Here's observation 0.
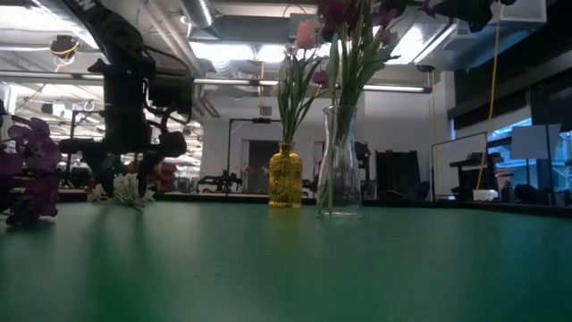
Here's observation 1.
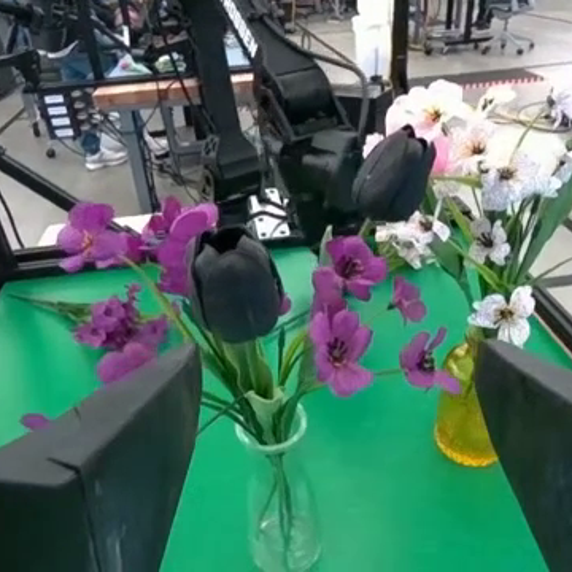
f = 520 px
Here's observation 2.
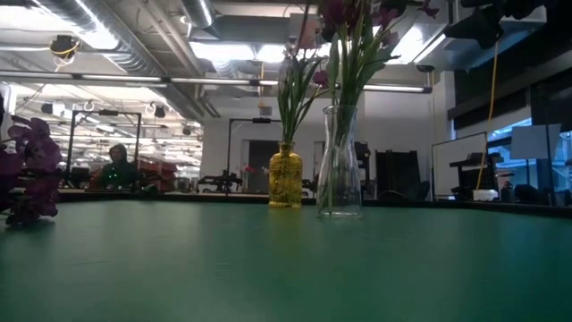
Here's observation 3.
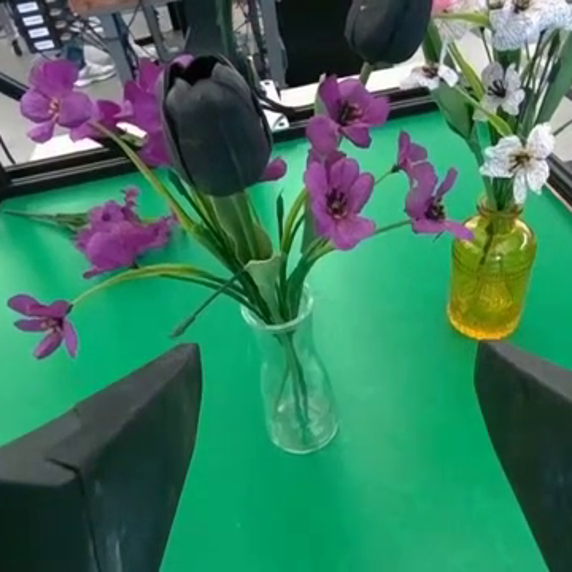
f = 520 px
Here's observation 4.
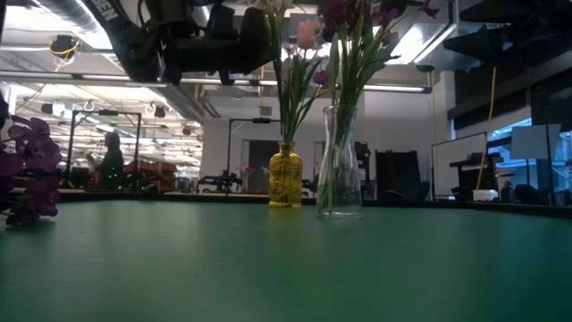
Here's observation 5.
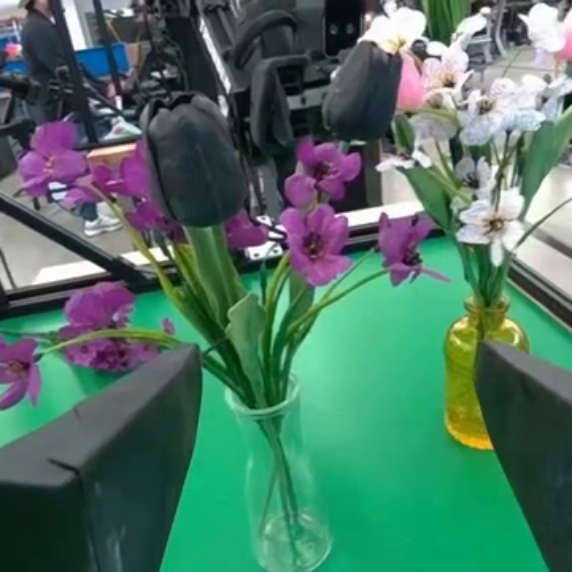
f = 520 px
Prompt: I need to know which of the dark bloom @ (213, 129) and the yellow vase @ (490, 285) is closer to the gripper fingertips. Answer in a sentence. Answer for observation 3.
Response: The hand is nearer to either the dark bloom @ (213, 129) or the yellow vase @ (490, 285), and that one is the dark bloom.

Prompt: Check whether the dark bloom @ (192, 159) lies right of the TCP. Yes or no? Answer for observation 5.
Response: No

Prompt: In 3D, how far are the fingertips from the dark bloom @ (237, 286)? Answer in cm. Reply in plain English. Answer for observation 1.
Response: Straight-line range from the fingertips to the dark bloom @ (237, 286): 7.0 cm.

